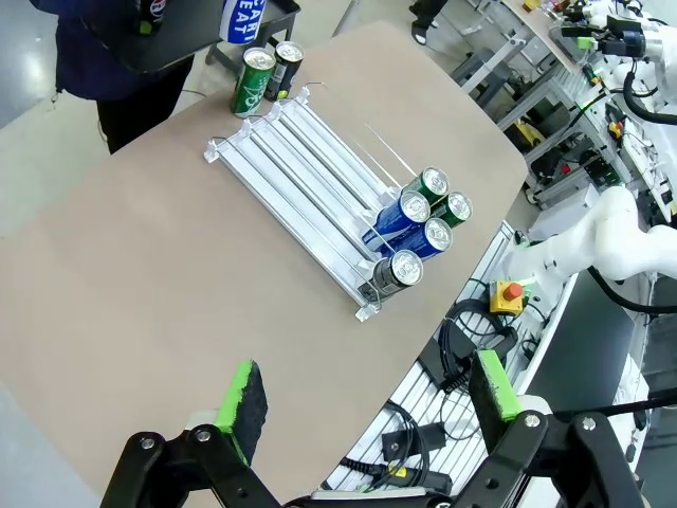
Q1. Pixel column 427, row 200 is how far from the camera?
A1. 59.8 cm

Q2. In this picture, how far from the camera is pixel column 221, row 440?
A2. 10.0 cm

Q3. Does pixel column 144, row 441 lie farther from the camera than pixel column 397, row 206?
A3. no

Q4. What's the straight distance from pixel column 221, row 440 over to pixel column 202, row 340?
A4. 44.6 cm

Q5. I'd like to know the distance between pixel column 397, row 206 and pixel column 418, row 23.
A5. 275.7 cm

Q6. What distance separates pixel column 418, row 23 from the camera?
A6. 258.8 cm

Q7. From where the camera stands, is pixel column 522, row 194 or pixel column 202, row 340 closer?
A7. pixel column 202, row 340

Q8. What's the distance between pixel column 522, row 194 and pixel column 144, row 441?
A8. 280.7 cm

